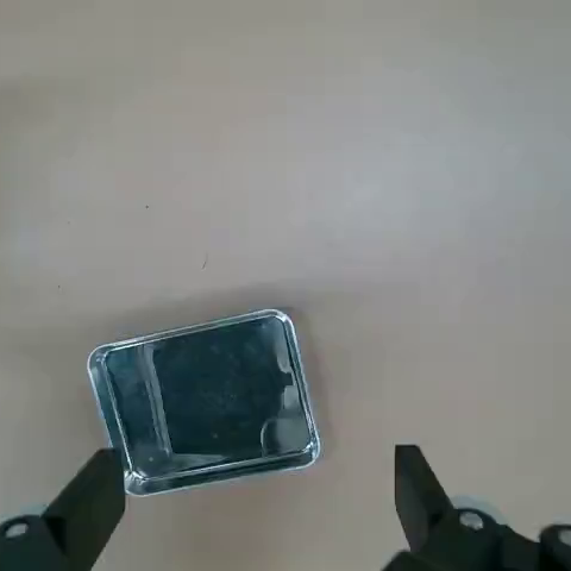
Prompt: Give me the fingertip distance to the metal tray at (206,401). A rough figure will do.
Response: 450 millimeters, roughly.

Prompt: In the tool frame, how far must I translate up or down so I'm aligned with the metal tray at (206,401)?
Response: It's 140 millimeters down in the gripper's frame.

